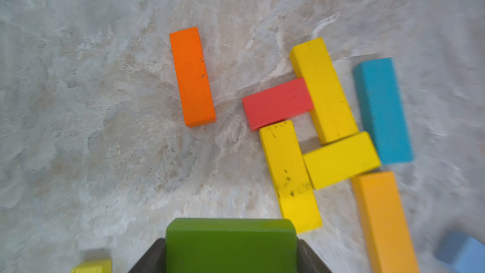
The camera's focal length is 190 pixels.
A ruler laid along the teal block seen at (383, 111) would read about 8.7 cm.
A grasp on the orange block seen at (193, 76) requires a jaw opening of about 2.8 cm.
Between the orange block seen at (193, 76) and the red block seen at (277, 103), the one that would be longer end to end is the orange block.
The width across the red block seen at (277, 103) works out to 2.9 cm.
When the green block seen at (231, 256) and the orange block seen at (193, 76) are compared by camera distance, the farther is the orange block.
